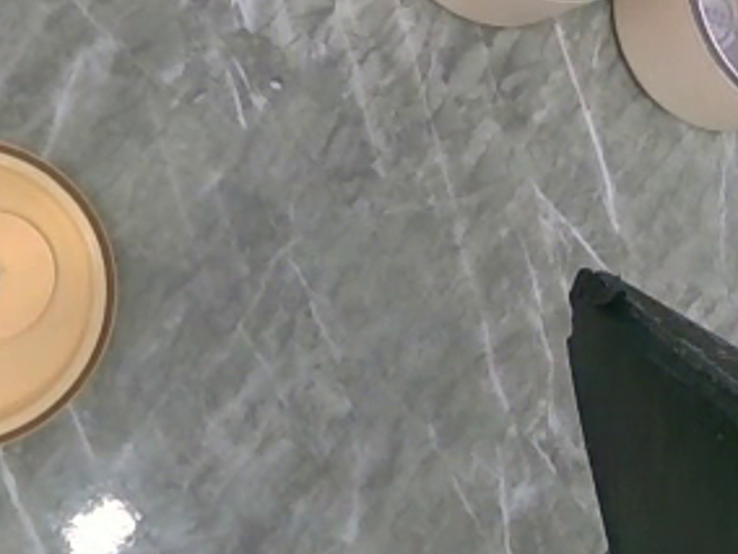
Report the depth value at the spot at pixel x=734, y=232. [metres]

0.502 metres.

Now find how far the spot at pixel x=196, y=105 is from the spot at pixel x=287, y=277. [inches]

3.1 inches.

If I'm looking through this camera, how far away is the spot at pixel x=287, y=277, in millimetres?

417 millimetres.

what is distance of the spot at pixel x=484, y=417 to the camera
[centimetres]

45.1 centimetres.

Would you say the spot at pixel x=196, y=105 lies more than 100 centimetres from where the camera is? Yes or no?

No.

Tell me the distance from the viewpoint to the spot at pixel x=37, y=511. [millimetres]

382 millimetres.

